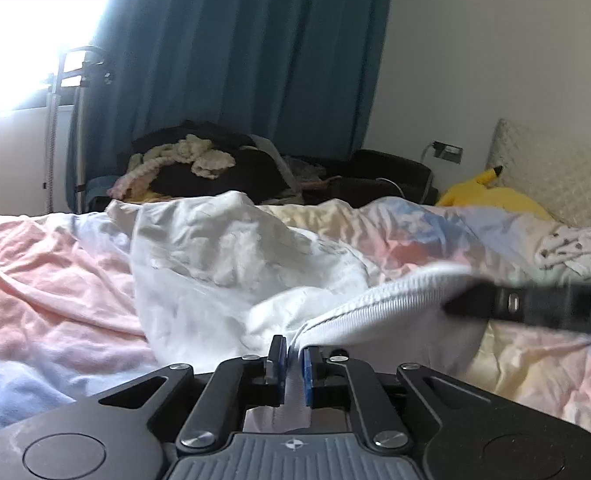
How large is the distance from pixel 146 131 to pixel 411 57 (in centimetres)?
154.8

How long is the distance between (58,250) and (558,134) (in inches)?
64.93

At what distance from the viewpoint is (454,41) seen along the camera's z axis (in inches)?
55.66

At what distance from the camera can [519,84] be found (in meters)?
1.151

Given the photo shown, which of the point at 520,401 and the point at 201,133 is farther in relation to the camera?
the point at 201,133

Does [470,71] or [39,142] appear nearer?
[39,142]

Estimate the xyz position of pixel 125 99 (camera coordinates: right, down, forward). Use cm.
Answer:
(-76.7, -65.4, 125.9)

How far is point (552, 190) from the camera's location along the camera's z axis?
1008mm

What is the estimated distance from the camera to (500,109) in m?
1.261

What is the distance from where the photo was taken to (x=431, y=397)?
0.072 m

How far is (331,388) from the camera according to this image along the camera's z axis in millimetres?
87

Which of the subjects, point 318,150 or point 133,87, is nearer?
point 133,87

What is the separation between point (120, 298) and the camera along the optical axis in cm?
31.0

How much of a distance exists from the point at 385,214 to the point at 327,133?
1338mm

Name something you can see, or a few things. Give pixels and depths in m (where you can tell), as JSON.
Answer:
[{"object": "yellow plush toy", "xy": [491, 194], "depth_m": 0.940}, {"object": "white garment", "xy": [220, 279]}, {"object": "headboard", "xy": [561, 179], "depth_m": 0.975}]

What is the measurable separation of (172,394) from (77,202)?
1309 mm

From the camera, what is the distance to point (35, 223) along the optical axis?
387 millimetres

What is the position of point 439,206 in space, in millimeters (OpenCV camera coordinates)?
(452, -111, 965)
